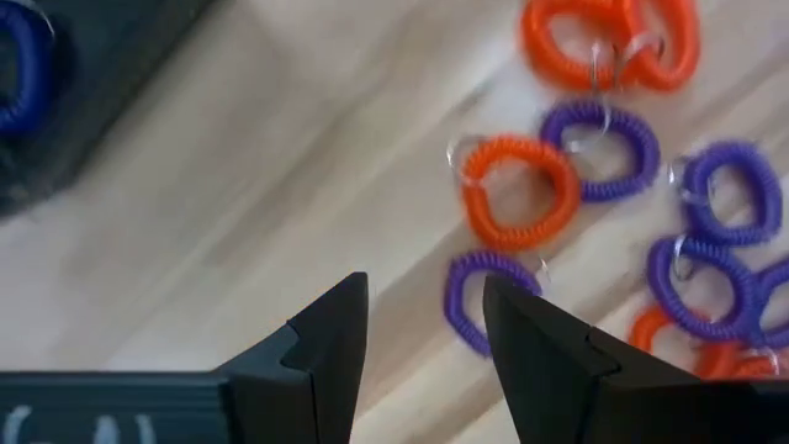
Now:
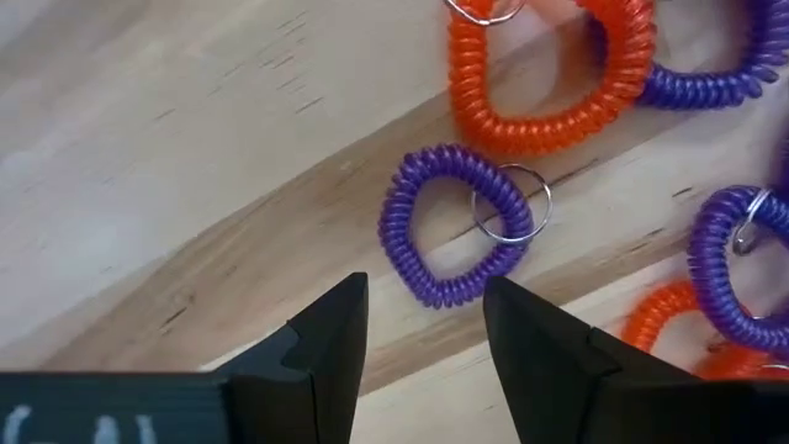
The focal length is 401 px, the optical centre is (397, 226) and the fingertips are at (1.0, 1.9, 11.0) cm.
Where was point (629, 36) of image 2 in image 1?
[562, 171]
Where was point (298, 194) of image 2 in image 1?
[390, 299]
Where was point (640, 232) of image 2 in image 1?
[614, 277]
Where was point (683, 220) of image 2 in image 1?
[639, 264]
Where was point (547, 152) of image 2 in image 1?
[537, 243]
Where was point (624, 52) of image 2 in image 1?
[563, 182]
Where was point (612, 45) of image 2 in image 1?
[555, 177]
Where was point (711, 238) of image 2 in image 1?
[660, 272]
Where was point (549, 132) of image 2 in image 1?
[534, 232]
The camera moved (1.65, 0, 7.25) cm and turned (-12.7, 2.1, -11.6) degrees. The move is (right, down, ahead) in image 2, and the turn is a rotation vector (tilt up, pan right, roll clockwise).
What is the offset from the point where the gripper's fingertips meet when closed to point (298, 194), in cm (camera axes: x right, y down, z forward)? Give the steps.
Match in image 1: (390, 299)
Lens distortion: small
Without the rotation = (390, 299) rotated by (12.7, -2.1, 11.6) degrees = (370, 206)
Shift in x = 370 − 298 = 72 px
Pixels from centre = 370 − 397 = -27 px
Depth = (focal length × move right − pixels from centre × move ahead) / shift = (401 × 1.65 − (-27) × 7.25) / 72 = (661.65 − (-195.75)) / 72 = 857.4 / 72 = 11.9 cm
Right of the camera = (x − centre x) × depth / focal length = (298 − 397) × 11.9 / 401 = -2.9 cm
Down from the camera = (y − centre y) × depth / focal length = (194 − 226) × 11.9 / 401 = -0.9 cm
Offset = (right, down, depth) − fingertips = (-2.9, -0.9, 11.9) − (1.0, 1.9, 11.0) = (-3.9, -2.8, 0.9) cm
Would closing now pinch that exact spot? no
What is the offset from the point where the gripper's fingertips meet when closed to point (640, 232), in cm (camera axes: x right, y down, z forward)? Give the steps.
Match in image 1: (614, 277)
Lens distortion: small
Without the rotation = (614, 277) rotated by (12.7, -2.1, 11.6) degrees = (587, 228)
Shift in x = 587 − 640 = -53 px
Pixels from centre = 587 − 397 = 190 px
Depth = (focal length × move right − pixels from centre × move ahead) / shift = (401 × 1.65 − 190 × 7.25) / (-53) = (661.65 − 1377.5) / (-53) = -715.85 / (-53) = 13.5 cm
Right of the camera = (x − centre x) × depth / focal length = (640 − 397) × 13.5 / 401 = 8.2 cm
Down from the camera = (y − centre y) × depth / focal length = (232 − 226) × 13.5 / 401 = 0.2 cm
Offset = (right, down, depth) − fingertips = (8.2, 0.2, 13.5) − (1.0, 1.9, 11.0) = (7.2, -1.7, 2.5) cm
Would closing now pinch that exact spot? no
